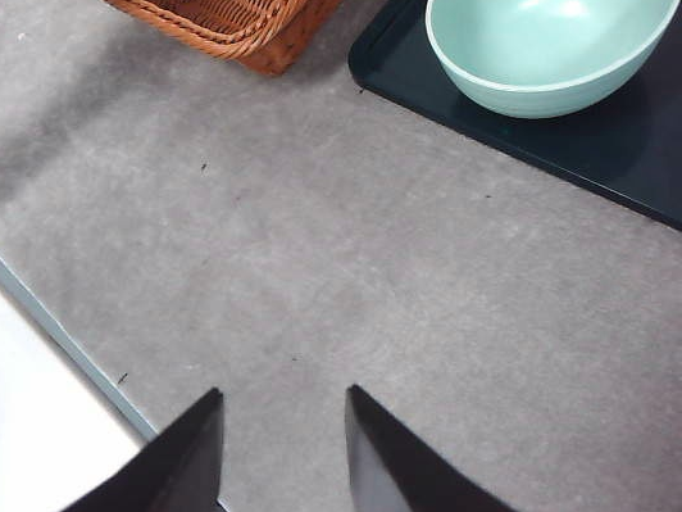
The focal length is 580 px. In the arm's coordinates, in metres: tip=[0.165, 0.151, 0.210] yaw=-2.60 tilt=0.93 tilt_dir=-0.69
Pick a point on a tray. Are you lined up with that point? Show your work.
Tray: at (618, 148)
Going straight down, the gripper lands at: (439, 503)
Error right in the image ≈ 0.114 m
Error up in the image ≈ 0.171 m
Image right, in the arm's axes = (cos(yaw), sin(yaw)) = (cos(-2.60), sin(-2.60)) = (-0.857, -0.516)
Image up, in the arm's axes = (-sin(yaw), cos(yaw)) = (0.516, -0.857)
Move = error right · image right + error up · image up = 0.114 · (-0.857, -0.516) + 0.171 · (0.516, -0.857) = (-0.009, -0.205) m
Goal = tip + move = (0.165, 0.151) + (-0.009, -0.205) = (0.156, -0.054) m
Distance to move = √((-0.009)² + (-0.205)²) = 0.205 m
Lined up (within 0.02 m)? 0.205 ≥ 0.02, so no
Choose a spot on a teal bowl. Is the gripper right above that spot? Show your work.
Teal bowl: at (537, 39)
Going straight down, the gripper lands at: (439, 503)
Error right in the image ≈ 0.089 m
Error up in the image ≈ 0.255 m
Image right, in the arm's axes = (cos(yaw), sin(yaw)) = (cos(-2.60), sin(-2.60)) = (-0.857, -0.516)
Image up, in the arm's axes = (-sin(yaw), cos(yaw)) = (0.516, -0.857)
Move = error right · image right + error up · image up = 0.089 · (-0.857, -0.516) + 0.255 · (0.516, -0.857) = (0.055, -0.264) m
Goal = tip + move = (0.165, 0.151) + (0.055, -0.264) = (0.220, -0.113) m
Distance to move = √(0.055² + (-0.264)²) = 0.270 m
Lined up (within 0.02 m)? 0.270 ≥ 0.02, so no
